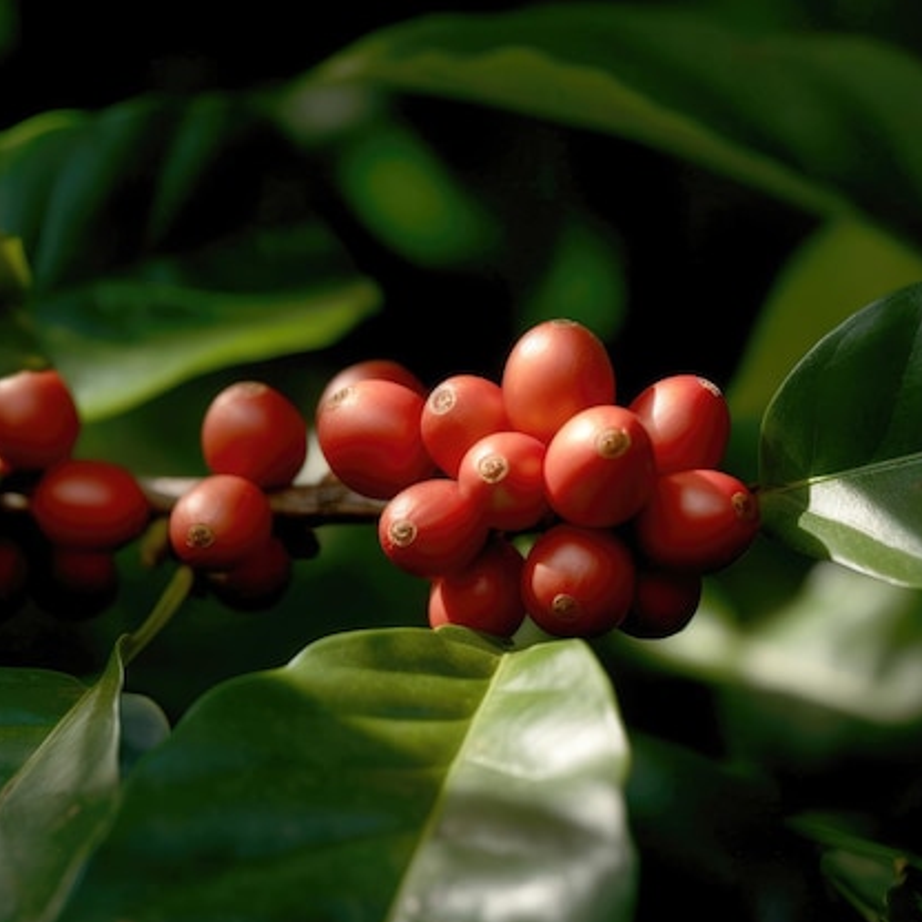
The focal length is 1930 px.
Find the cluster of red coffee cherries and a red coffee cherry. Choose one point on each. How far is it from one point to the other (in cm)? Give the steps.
Cluster of red coffee cherries: pixel (546, 488), depth ≈ 22.7 cm
Red coffee cherry: pixel (555, 375), depth ≈ 22.8 cm
Gap in the image plane ≈ 1.3 cm
Depth gap = 22.8 − 22.7 = 0.1 cm
Distance = √(gap in the image plane² + depth gap²) = √(1.3² + 0.1²) = 1.3 cm
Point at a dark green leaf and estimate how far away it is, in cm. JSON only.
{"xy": [741, 109], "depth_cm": 32.5}
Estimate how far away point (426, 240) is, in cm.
37.5
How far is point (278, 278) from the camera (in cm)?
33.9
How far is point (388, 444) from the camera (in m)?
0.234
